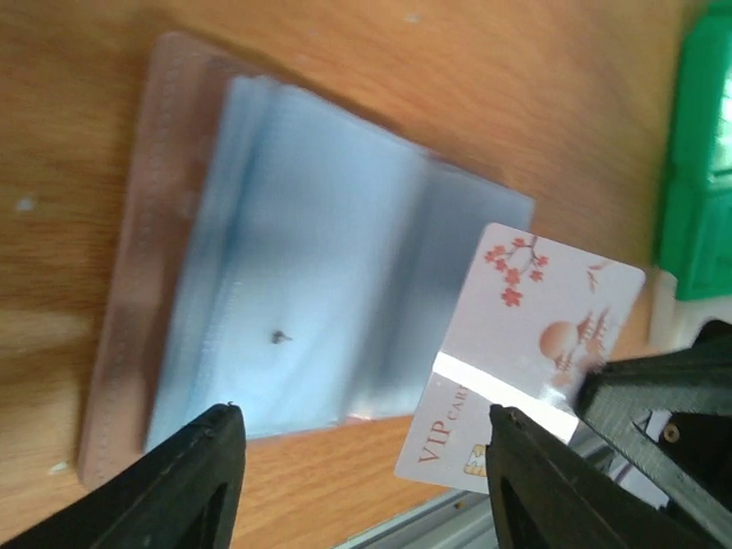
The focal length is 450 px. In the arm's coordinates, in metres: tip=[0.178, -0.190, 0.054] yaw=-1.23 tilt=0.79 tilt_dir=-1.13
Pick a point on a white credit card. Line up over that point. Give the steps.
White credit card: at (544, 305)
Where the gripper would land: (266, 358)
Gap right in the picture ≈ 0.066 m
Gap up in the picture ≈ 0.009 m
Picture right, in the arm's axes = (cos(yaw), sin(yaw)) = (cos(-1.23), sin(-1.23)) = (0.334, -0.942)
Picture up, in the arm's axes = (-sin(yaw), cos(yaw)) = (0.942, 0.334)
Move = gap right × picture right + gap up × picture up = 0.066 × (0.334, -0.942) + 0.009 × (0.942, 0.334) = (0.031, -0.059) m
New position = tip + move = (0.178, -0.190) + (0.031, -0.059) = (0.209, -0.249) m
Length of the move = √(0.031² + (-0.059)²) = 0.067 m
Lined up already (within 0.02 m)? 0.067 ≥ 0.02, so no
